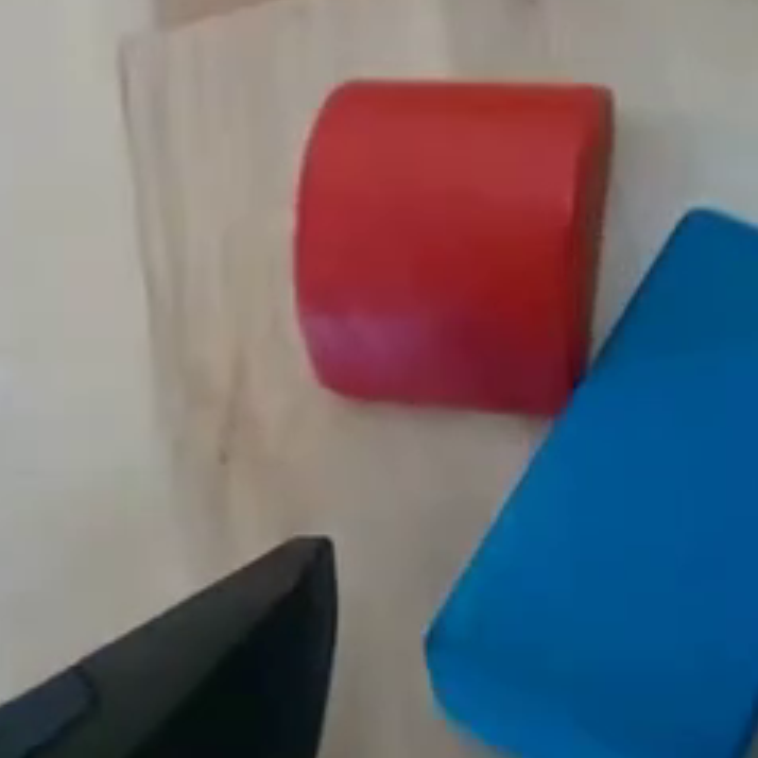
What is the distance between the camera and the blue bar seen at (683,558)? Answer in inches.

3.9

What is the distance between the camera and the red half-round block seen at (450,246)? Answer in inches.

4.1

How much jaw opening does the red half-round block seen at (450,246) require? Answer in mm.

31

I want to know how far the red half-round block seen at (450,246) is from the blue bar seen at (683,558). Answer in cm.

3.8

